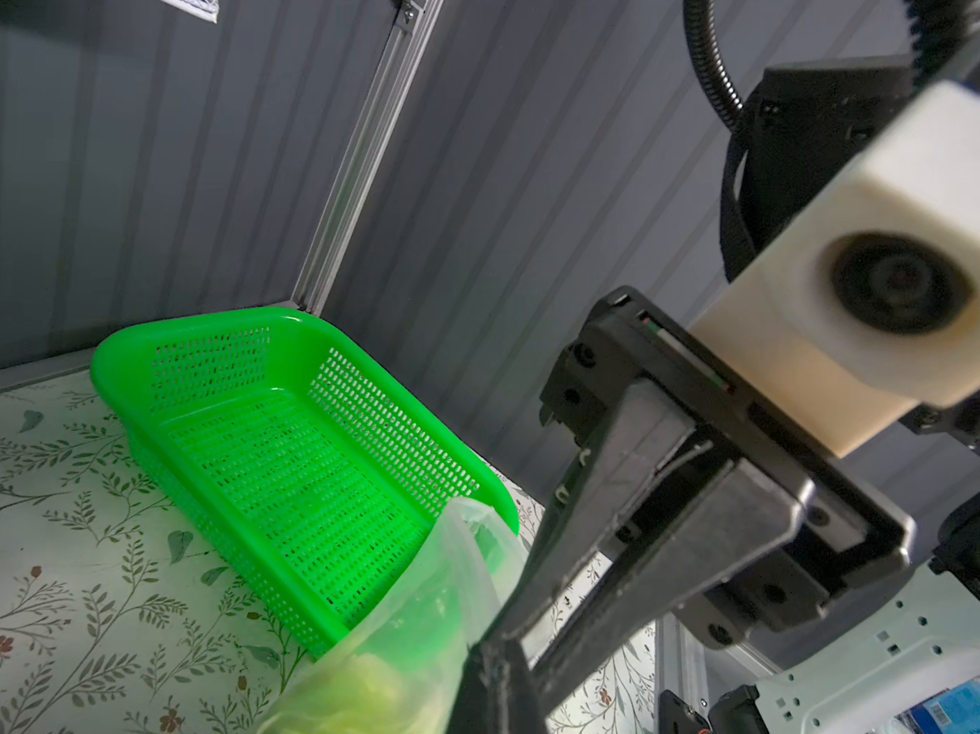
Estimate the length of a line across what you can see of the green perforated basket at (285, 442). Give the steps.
True size ≈ 24.9 cm
Opposite edges: (202, 532), (383, 370)
Size in pixels = √((383 − 202)² + (532 − 370)²) = 243 px
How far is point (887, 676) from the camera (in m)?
0.362
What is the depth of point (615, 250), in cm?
63.7
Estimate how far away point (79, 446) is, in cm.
41.6
